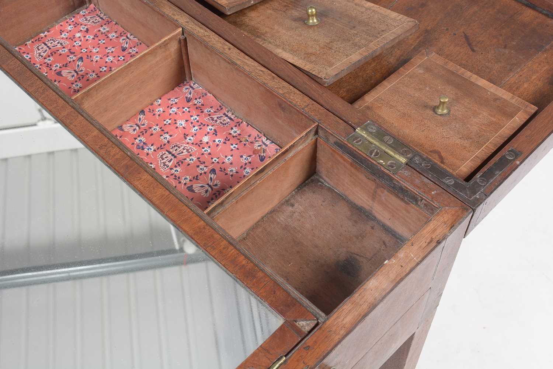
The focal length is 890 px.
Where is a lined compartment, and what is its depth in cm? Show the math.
Pixel: (196, 119)
Edge pixels: (98, 81), (289, 154)
Span in pixels = sqrt((289 - 98)^2 + (154 - 81)^2) = 204 px
Actual span: about 17.7 cm
Depth = focal length * actual span / span in pixels = 890 * 17.7 / 204 = 77.2 cm
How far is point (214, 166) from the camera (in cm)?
75.9
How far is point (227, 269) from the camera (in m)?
0.623
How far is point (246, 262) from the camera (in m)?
0.624
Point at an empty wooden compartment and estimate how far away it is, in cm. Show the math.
Pixel: (322, 222)
Edge pixels: (215, 214), (416, 231)
Span in pixels = sqrt((416 - 215)^2 + (231 - 214)^2) = 202 px
Actual span: about 16.3 cm
Depth = focal length * actual span / span in pixels = 890 * 16.3 / 202 = 71.8 cm
